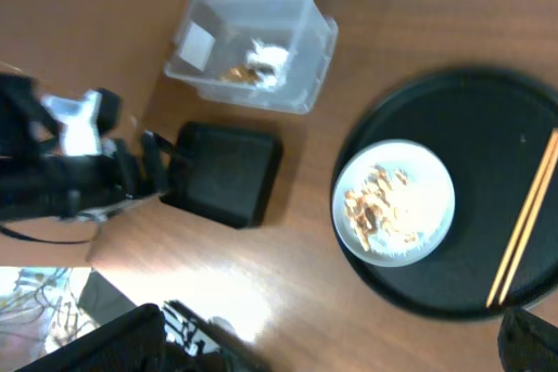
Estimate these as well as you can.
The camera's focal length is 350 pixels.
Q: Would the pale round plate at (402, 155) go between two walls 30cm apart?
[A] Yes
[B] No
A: [A]
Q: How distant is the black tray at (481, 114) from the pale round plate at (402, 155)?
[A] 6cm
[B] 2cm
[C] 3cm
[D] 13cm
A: [D]
